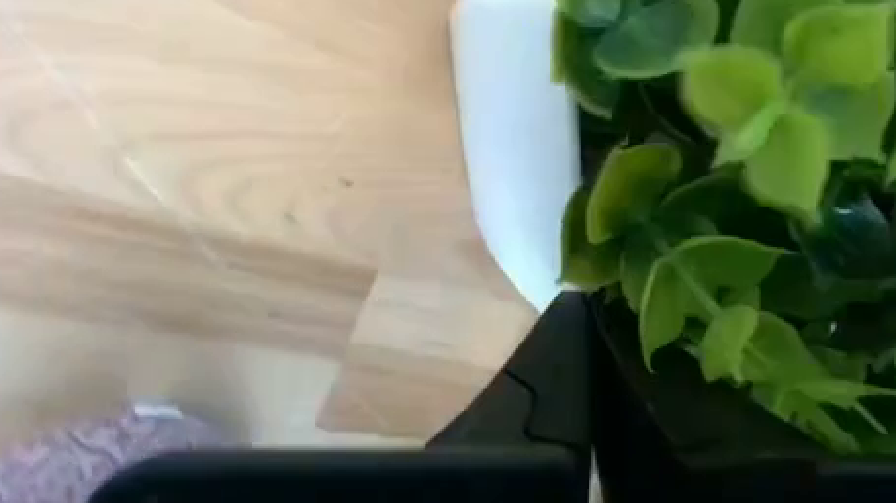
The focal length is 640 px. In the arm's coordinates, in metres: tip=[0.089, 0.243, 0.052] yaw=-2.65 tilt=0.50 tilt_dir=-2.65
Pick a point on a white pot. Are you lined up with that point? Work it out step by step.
White pot: at (517, 137)
Where the gripper would land: (446, 201)
Offset right in the image ~ 0.015 m
Offset up in the image ~ 0.017 m
Image right, in the arm's axes = (cos(yaw), sin(yaw)) = (cos(-2.65), sin(-2.65)) = (-0.882, -0.472)
Image up, in the arm's axes = (-sin(yaw), cos(yaw)) = (0.472, -0.882)
Move = offset right * image right + offset up * image up = 0.015 * (-0.882, -0.472) + 0.017 * (0.472, -0.882) = (-0.005, -0.022) m
New position = tip + move = (0.089, 0.243) + (-0.005, -0.022) = (0.084, 0.221) m
Distance to move = sqrt((-0.005)**2 + (-0.022)**2) = 0.023 m
Lined up (within 0.02 m)? 0.023 >= 0.02, so no
